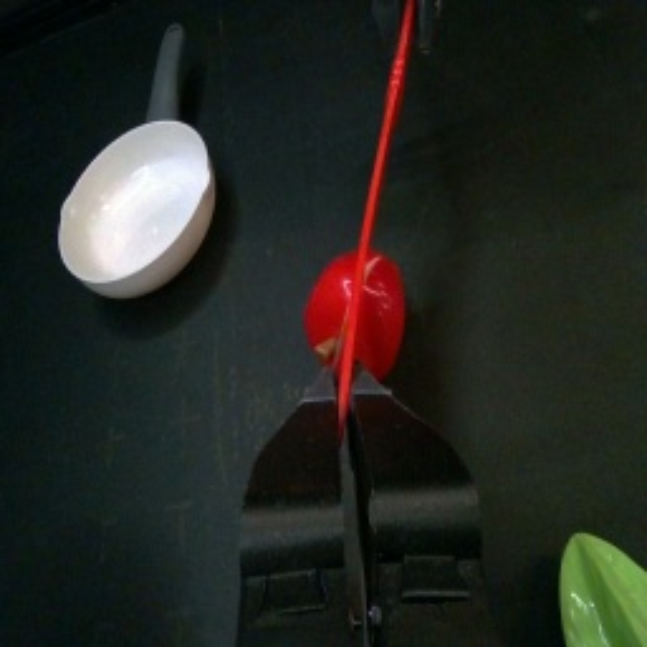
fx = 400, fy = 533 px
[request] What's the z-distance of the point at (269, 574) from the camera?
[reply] 7.5 centimeters from the camera.
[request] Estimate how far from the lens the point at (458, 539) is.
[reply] About 7.2 centimeters from the camera.
